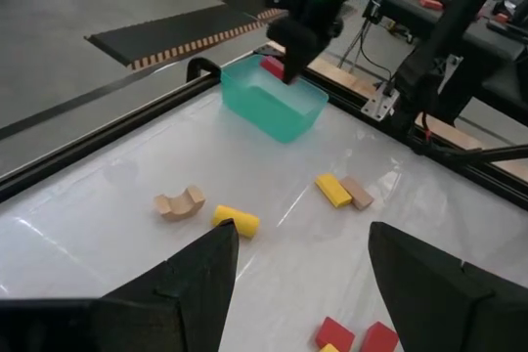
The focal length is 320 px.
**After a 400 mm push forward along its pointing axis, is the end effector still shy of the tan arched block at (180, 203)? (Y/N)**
N

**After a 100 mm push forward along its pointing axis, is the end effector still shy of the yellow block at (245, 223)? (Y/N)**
Y

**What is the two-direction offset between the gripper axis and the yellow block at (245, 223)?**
Left: 0.051 m, then down: 0.141 m

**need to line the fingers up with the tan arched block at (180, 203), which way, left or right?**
Left

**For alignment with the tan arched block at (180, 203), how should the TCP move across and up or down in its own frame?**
Left: 0.141 m, then down: 0.122 m

